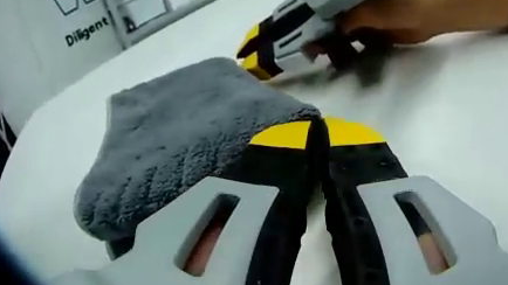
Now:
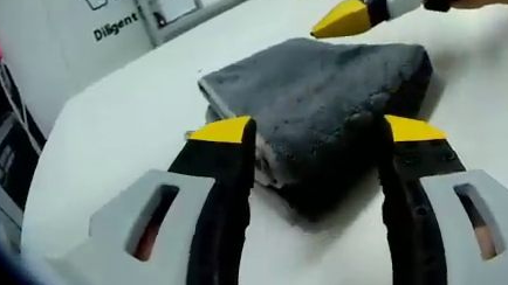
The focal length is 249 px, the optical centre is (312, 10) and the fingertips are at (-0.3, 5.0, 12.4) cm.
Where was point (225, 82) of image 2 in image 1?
[125, 105]
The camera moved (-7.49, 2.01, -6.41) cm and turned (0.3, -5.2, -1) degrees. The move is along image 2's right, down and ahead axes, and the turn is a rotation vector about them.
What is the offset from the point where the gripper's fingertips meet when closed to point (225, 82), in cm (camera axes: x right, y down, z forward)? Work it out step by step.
Same point in image 1: (125, 105)
Lens distortion: too large to triangulate
Depth by eye ≈ 22.8 cm
Right of the camera ≈ -8.7 cm
Down from the camera ≈ 7.2 cm
From the fingertips = (right, down, depth) - fingertips = (-8.7, 7.2, 22.8) - (-0.3, 5.0, 12.4) = (-8.4, 2.2, 10.4) cm
Would the fingertips close on that exact spot? no
